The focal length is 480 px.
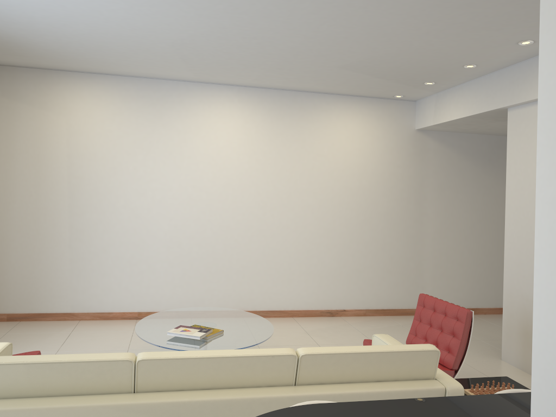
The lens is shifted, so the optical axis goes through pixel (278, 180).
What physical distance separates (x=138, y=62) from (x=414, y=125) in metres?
4.04

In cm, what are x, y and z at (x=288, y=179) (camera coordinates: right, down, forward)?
(14, -1, 676)

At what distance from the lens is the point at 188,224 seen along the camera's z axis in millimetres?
6464

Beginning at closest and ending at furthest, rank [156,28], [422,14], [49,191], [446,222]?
[422,14]
[156,28]
[49,191]
[446,222]

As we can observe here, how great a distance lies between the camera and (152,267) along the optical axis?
6349mm

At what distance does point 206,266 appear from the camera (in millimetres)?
6501

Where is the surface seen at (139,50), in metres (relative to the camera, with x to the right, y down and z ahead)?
(-1.50, -1.39, 5.18)

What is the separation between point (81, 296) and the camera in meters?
6.16

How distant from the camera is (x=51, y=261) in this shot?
6.09m

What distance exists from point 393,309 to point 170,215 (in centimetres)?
351

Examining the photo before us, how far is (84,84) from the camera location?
20.4 feet

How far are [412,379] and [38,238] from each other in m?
5.13

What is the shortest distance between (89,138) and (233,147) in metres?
1.87

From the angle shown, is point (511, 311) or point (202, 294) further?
point (202, 294)

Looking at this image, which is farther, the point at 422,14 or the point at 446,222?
the point at 446,222

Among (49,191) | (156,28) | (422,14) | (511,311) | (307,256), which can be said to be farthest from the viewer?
(307,256)

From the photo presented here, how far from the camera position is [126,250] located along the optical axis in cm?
629

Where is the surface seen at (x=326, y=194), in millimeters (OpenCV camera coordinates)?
(696, 200, 6880)

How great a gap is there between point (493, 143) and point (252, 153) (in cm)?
381

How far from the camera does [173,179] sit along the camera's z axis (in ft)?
21.1

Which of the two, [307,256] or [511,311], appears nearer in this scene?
[511,311]

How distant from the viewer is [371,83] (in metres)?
6.26

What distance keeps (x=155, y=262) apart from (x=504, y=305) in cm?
426
